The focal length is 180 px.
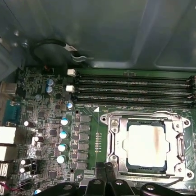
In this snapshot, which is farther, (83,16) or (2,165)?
(2,165)

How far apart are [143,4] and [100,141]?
0.141 meters

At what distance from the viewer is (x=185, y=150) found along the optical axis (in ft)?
0.645

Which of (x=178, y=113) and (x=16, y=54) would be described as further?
(x=178, y=113)

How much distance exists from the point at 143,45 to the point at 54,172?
0.537 ft

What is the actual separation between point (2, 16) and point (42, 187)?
0.171m

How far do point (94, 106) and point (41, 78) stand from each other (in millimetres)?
77

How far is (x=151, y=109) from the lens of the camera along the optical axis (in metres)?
0.209

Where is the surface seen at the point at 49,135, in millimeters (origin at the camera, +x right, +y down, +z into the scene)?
(-57, 44, 206)

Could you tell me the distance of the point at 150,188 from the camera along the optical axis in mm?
104

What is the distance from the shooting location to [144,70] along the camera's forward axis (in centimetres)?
22.4

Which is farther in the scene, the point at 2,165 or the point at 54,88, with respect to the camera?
the point at 54,88

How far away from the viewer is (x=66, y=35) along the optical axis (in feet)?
0.552

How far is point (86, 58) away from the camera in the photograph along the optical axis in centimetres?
20.9

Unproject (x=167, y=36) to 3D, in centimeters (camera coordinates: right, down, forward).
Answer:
(6.2, -5.5, 15.9)

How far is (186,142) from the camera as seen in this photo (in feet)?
0.652

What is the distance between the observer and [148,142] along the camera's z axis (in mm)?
192
